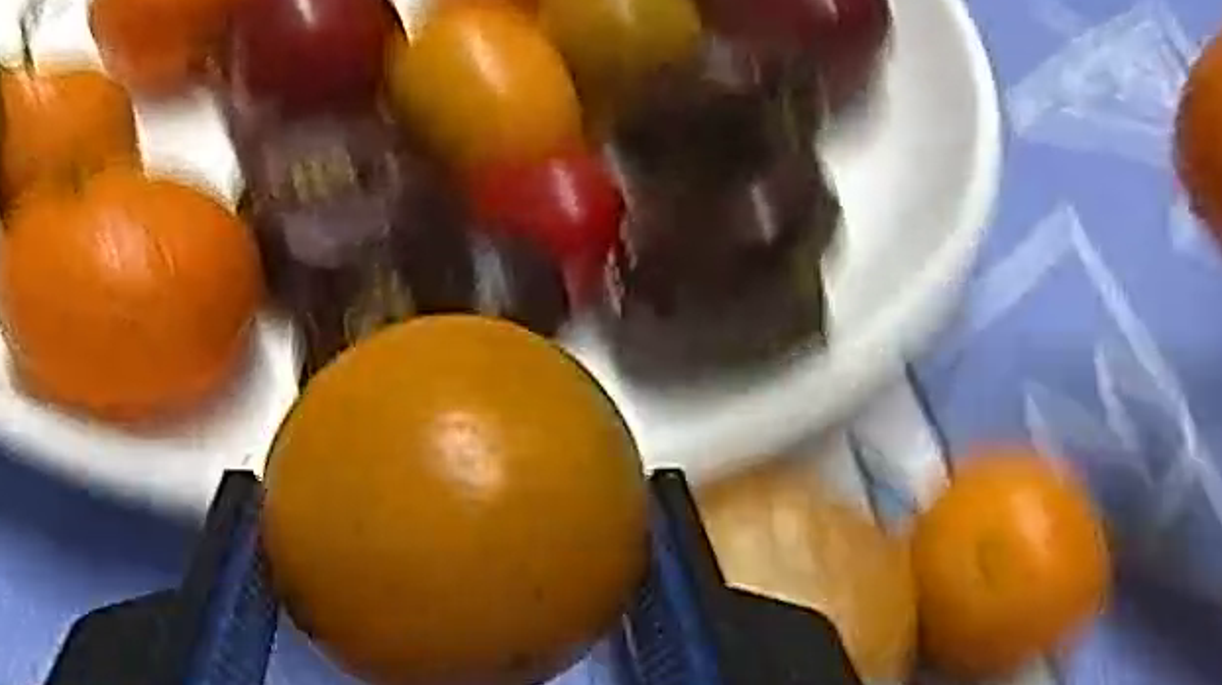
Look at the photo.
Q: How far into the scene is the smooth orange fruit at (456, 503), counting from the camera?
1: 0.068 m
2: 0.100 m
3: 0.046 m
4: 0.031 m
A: 2
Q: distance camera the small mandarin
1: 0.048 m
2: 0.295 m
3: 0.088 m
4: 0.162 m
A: 4
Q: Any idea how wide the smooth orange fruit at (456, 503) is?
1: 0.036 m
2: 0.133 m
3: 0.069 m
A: 1
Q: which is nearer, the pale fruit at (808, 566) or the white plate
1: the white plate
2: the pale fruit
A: 2
